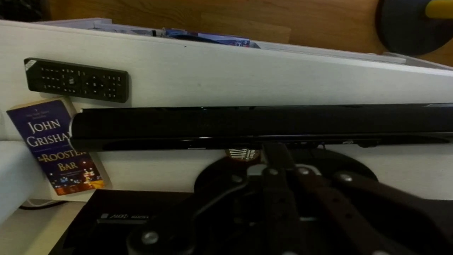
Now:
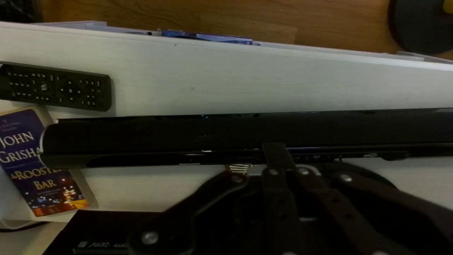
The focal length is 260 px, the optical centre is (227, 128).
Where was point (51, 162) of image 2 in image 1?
[78, 145]
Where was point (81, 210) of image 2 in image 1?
[99, 190]
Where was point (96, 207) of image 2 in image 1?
[110, 187]
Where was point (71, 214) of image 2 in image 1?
[90, 193]
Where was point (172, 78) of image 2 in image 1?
[181, 75]
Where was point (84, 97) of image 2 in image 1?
[106, 90]
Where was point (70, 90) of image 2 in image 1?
[94, 84]
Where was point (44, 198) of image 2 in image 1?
[66, 178]
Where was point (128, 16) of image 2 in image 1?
[133, 14]
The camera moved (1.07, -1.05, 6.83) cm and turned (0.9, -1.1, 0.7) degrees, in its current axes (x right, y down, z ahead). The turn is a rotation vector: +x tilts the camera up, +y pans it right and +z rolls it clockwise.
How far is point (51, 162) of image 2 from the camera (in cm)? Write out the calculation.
Match in image 1: (78, 145)
Lens distortion: small
Corrected for the turn = (78, 145) rotated by (-0.9, 1.1, -0.7) degrees = (85, 151)
Disparity in x = 85 - 51 = 34 px
Pixels from centre = 85 - 227 = -142 px
Depth = (focal length * move right - pixels from centre * move ahead) / disparity = (260 * 1.07 - (-142) * 6.83) / 34 = (278.2 - (-969.86)) / 34 = 1248.06 / 34 = 36.7 cm
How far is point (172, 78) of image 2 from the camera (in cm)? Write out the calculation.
Match in image 1: (181, 75)
Lens distortion: small
Corrected for the turn = (181, 75) rotated by (-0.9, 1.1, -0.7) degrees = (186, 80)
Disparity in x = 186 - 172 = 14 px
Pixels from centre = 186 - 227 = -41 px
Depth = (focal length * move right - pixels from centre * move ahead) / disparity = (260 * 1.07 - (-41) * 6.83) / 14 = (278.2 - (-280.03)) / 14 = 558.23 / 14 = 39.9 cm
